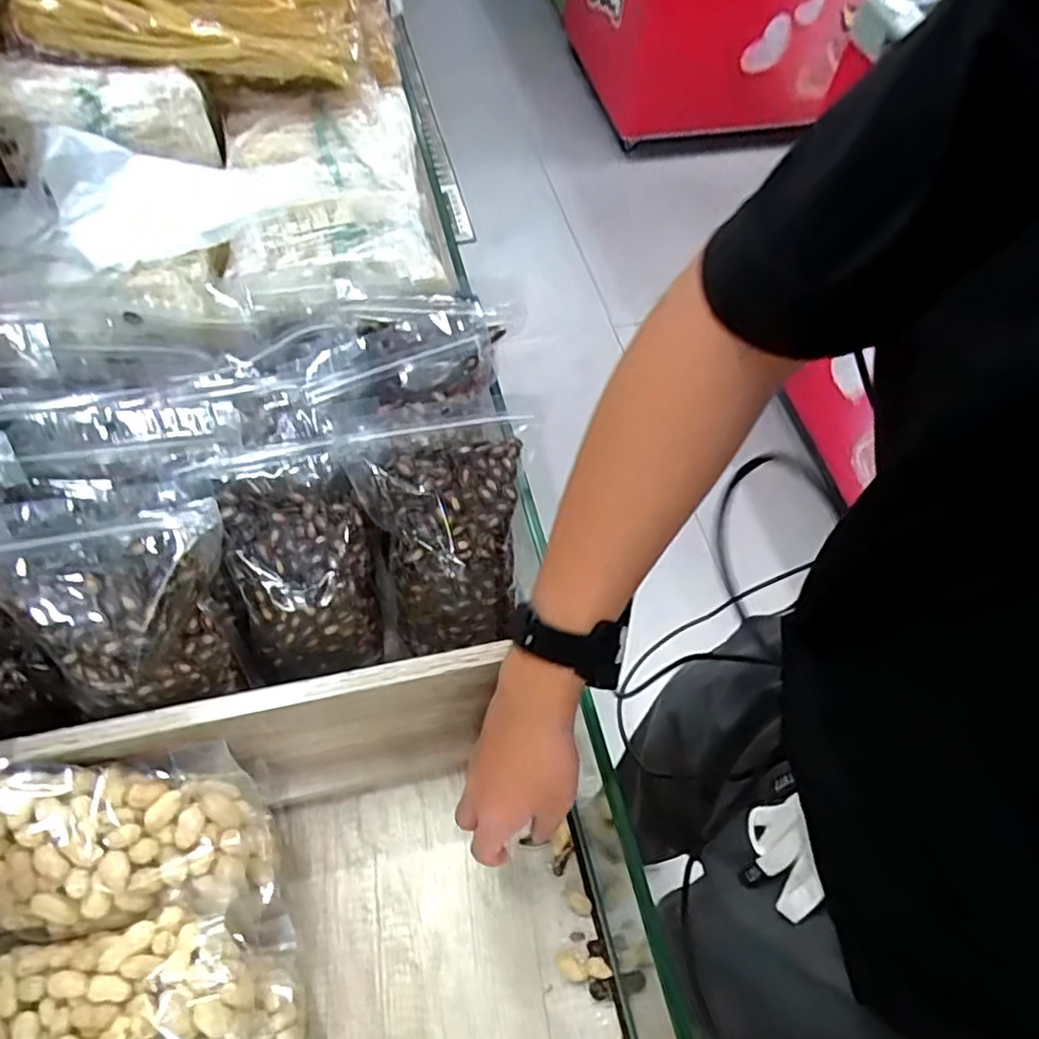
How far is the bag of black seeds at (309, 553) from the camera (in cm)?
51.4
